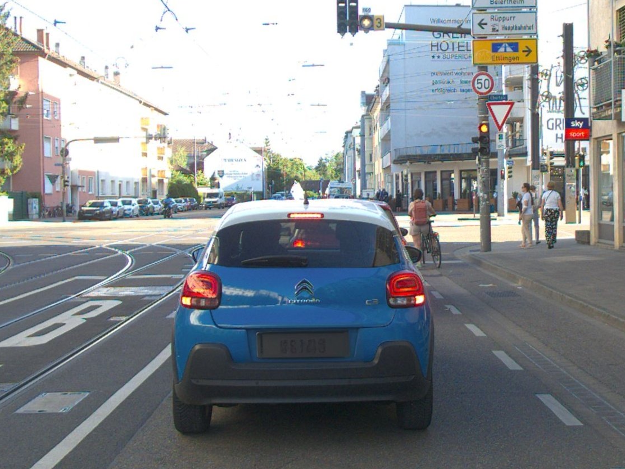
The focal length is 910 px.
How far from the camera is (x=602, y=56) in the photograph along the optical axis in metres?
19.8

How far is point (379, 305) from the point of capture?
564 centimetres

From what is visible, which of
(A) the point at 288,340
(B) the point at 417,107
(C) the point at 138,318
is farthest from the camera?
(B) the point at 417,107

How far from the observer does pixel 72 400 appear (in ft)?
23.5

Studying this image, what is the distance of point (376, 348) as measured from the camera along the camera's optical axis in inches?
219

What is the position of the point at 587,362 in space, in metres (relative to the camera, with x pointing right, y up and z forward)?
(2.56, -1.15, 8.32)

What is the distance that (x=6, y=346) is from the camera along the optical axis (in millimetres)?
9737

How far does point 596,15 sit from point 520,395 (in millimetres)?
17056

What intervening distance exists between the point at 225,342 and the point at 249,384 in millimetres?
278

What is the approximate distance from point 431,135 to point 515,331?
6379cm

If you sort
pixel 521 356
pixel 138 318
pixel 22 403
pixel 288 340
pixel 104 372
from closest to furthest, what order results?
pixel 288 340, pixel 22 403, pixel 104 372, pixel 521 356, pixel 138 318

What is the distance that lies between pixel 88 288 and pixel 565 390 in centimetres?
1052

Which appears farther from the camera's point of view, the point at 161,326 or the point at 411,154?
the point at 411,154

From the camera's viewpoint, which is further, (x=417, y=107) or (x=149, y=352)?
(x=417, y=107)

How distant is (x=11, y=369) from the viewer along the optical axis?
333 inches

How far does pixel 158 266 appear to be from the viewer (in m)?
19.9

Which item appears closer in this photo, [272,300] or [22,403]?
[272,300]

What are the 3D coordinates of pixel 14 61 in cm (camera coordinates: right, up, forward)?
(-1896, 1062, 5988)

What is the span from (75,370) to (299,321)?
11.7 feet

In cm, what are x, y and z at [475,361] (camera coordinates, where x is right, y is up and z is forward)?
(154, -114, 851)

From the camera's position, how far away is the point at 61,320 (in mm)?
11548

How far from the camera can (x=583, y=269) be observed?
16.1 m

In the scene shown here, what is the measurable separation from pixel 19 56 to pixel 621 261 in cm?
6166
